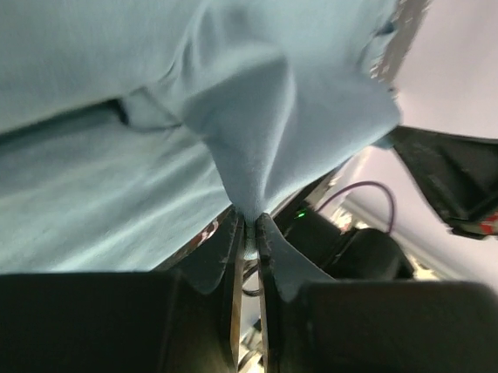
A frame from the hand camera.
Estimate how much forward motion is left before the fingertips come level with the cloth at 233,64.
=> Approx. 0.044m
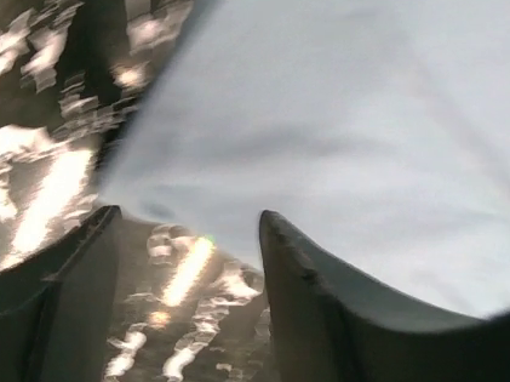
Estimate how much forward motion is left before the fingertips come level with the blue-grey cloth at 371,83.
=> Approx. 0.108m
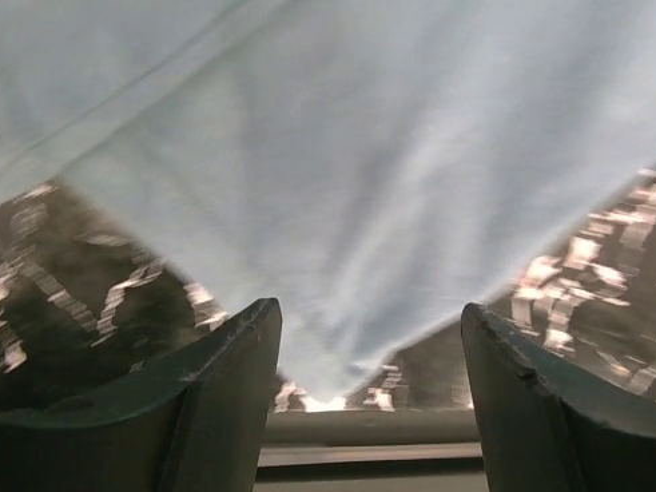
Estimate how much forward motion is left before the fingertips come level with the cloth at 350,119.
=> Approx. 0.070m
